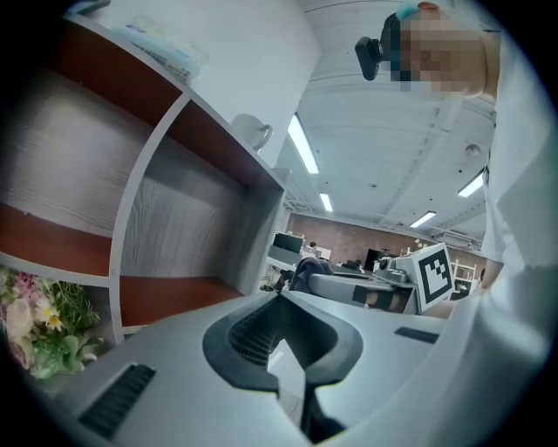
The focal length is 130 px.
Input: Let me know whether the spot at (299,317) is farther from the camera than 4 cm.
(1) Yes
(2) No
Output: 1
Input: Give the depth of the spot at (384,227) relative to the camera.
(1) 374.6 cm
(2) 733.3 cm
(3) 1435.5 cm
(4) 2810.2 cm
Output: 1
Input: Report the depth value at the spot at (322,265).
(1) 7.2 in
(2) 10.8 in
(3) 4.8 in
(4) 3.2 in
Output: 1
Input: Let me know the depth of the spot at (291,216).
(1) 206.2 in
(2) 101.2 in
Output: 1
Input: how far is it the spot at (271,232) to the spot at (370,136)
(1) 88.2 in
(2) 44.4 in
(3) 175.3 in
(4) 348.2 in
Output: 1
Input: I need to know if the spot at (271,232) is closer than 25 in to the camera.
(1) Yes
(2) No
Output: 1
